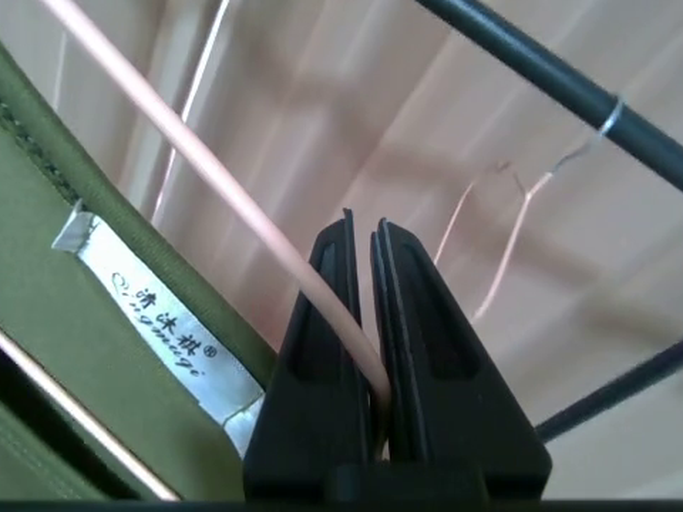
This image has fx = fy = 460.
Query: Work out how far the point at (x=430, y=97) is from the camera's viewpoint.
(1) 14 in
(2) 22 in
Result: 2
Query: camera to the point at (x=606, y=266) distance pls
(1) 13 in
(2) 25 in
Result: 2
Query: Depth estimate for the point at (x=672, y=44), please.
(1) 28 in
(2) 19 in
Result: 2
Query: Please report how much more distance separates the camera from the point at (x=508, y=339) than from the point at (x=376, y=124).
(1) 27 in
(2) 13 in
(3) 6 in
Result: 3
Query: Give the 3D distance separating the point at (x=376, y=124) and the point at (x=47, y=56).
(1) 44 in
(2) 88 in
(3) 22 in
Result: 3
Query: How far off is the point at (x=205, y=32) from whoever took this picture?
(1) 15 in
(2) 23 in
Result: 2
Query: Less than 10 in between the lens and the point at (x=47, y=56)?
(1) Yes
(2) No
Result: 2
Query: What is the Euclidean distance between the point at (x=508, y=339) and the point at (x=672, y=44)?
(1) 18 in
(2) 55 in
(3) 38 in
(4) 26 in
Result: 1
